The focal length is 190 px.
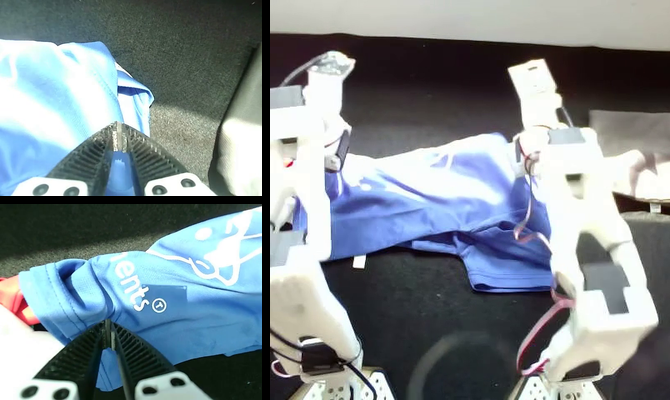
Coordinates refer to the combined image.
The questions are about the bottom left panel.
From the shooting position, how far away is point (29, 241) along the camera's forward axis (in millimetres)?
151

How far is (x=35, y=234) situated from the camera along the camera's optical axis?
14.9 centimetres

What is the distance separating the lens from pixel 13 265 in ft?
0.512

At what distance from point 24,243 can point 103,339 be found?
0.342 feet

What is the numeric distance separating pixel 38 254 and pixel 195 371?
0.189m

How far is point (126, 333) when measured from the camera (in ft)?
0.370

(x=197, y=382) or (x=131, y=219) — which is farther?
(x=197, y=382)

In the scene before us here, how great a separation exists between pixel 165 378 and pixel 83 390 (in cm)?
3.4

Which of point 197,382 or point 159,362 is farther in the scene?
point 197,382

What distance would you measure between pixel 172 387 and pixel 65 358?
5.1 centimetres

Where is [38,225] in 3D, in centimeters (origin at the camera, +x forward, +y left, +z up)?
(14.7, 6.9, 5.8)

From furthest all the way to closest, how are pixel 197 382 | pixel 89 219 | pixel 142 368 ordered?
pixel 197 382 > pixel 89 219 > pixel 142 368

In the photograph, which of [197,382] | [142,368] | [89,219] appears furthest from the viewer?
[197,382]

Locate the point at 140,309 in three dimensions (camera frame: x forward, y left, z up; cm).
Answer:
(14.4, -1.1, -0.8)

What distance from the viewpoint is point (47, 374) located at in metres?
0.080

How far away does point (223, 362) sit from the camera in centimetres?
19.2

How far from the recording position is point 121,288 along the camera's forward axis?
142 millimetres

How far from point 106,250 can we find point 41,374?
10.6 centimetres

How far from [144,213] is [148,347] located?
0.336 feet

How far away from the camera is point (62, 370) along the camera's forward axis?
8.3 centimetres

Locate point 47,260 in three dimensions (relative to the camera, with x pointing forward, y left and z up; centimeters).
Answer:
(15.6, 6.5, 3.2)

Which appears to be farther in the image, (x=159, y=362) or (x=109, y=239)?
(x=109, y=239)

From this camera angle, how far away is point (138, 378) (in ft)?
0.264
